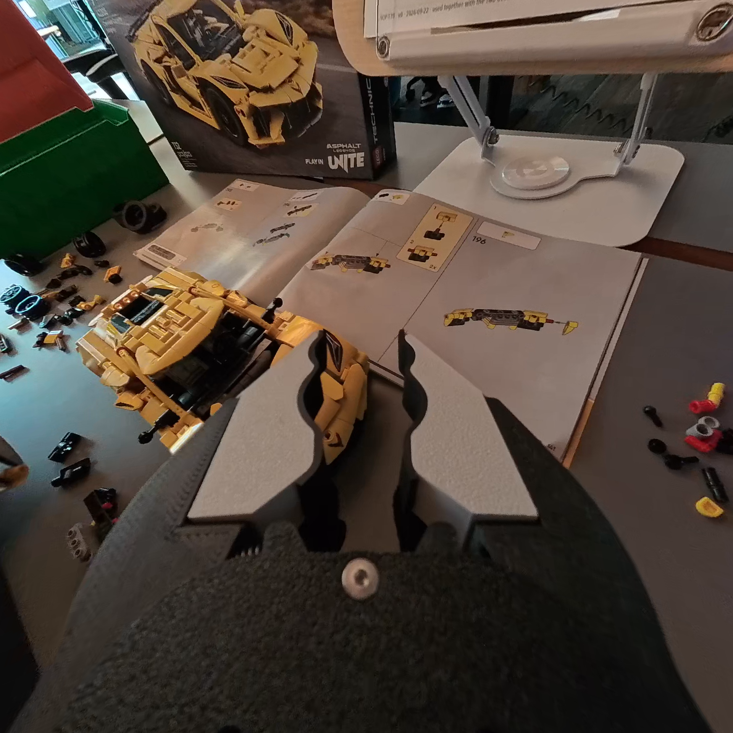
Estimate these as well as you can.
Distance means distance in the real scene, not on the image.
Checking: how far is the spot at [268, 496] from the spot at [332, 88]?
Approx. 42.1 centimeters
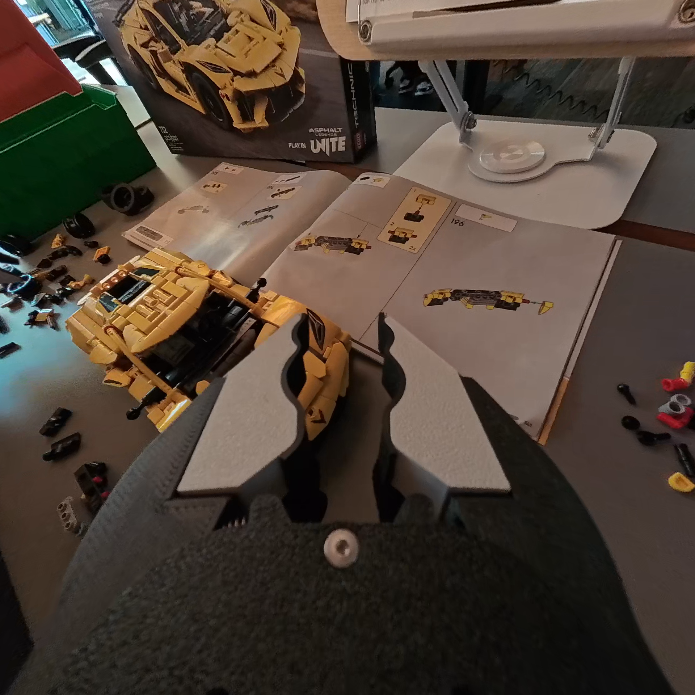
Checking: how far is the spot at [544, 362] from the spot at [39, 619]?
Approx. 35.6 centimeters
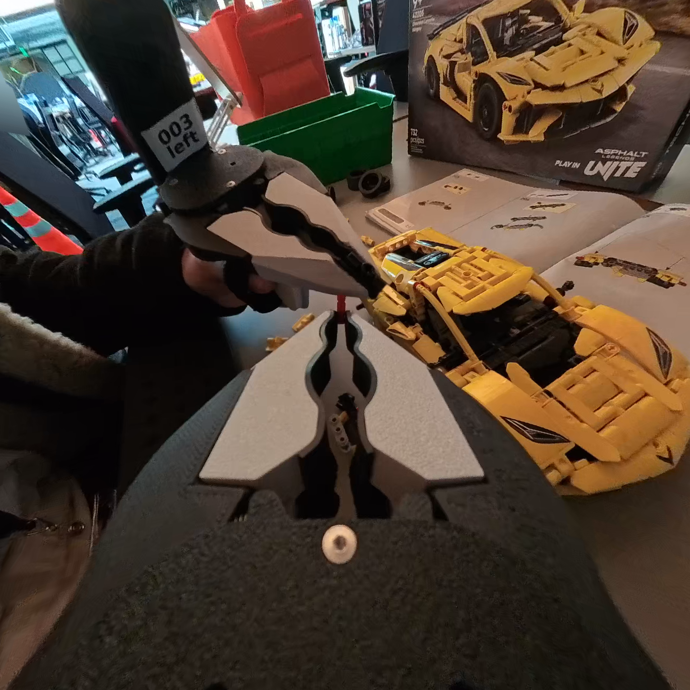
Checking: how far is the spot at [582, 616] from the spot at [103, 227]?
Approx. 141.0 centimeters
